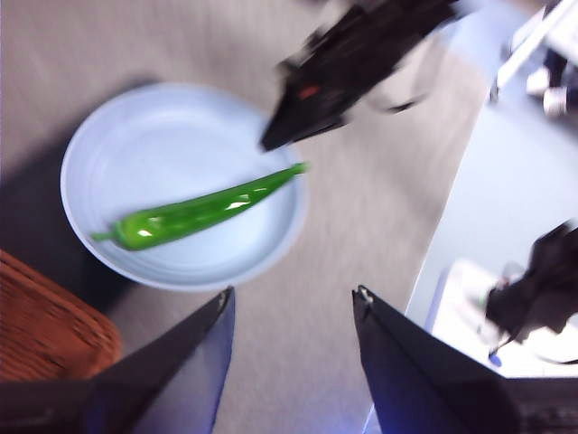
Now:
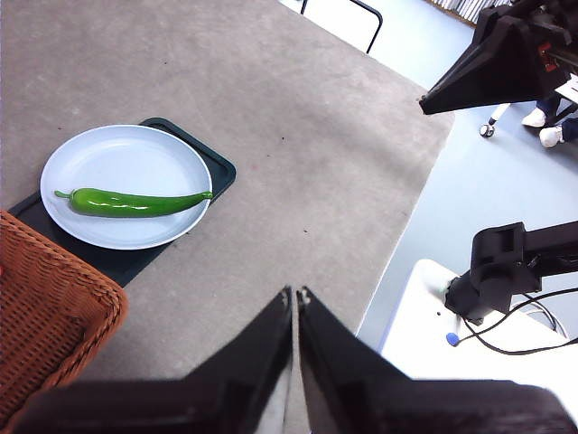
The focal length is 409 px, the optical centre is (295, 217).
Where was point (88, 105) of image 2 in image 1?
[60, 69]
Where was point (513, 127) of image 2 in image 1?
[516, 94]
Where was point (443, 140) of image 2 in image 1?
[475, 117]
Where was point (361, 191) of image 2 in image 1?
[388, 179]
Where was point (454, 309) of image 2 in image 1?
[498, 322]
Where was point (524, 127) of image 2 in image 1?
[527, 94]
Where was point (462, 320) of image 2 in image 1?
[507, 335]
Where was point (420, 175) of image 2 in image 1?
[452, 159]
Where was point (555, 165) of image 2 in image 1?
[560, 139]
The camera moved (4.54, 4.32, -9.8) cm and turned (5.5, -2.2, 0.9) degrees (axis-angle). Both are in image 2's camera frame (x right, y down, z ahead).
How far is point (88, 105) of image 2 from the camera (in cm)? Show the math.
In image 1: (60, 69)
Lens distortion: small
Corrected for the turn = (60, 69) rotated by (-5.5, 2.2, -0.9) degrees = (85, 118)
Disparity in y = 118 - 105 = 13 px
Pixels from centre = 118 - 217 = -99 px
Depth = (focal length × move down - pixels from centre × move ahead) / disparity = (409 × 4.32 - (-99) × (-9.8)) / 13 = (1766.88 - 970.2) / 13 = 796.68 / 13 = 61.3 cm
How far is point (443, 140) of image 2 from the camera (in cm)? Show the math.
In image 1: (475, 117)
Lens distortion: small
Corrected for the turn = (475, 117) rotated by (-5.5, 2.2, -0.9) degrees = (489, 153)
Disparity in x = 489 - 443 = 46 px
Pixels from centre = 489 - 295 = 194 px
Depth = (focal length × move right - pixels from centre × move ahead) / disparity = (409 × 4.54 - 194 × (-9.8)) / 46 = (1856.86 - (-1901.2)) / 46 = 3758.06 / 46 = 81.7 cm
